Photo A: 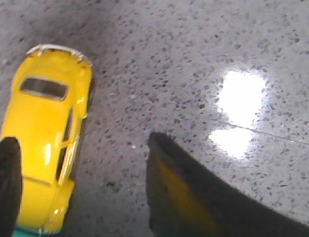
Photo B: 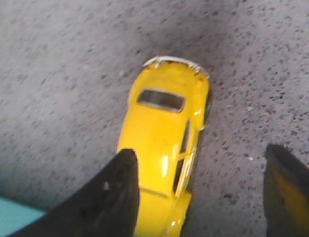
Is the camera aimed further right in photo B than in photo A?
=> no
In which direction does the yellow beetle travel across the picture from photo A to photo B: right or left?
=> right
